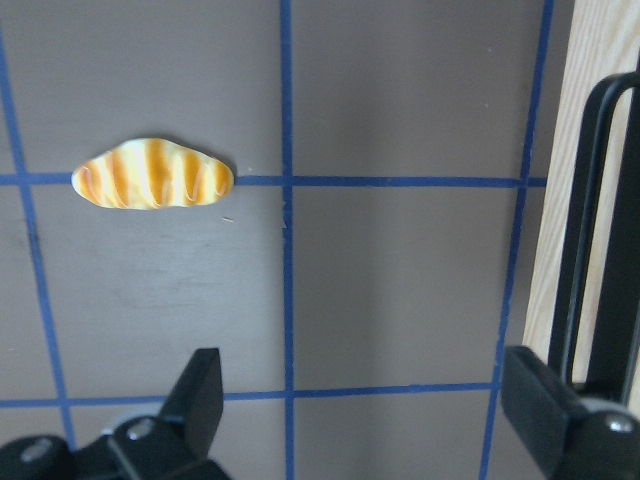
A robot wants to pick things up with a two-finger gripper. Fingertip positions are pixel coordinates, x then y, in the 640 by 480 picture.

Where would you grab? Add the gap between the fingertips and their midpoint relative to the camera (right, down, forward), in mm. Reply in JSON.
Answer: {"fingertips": [[150, 126], [162, 215]], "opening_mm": 81, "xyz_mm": [-156, -61, 425]}

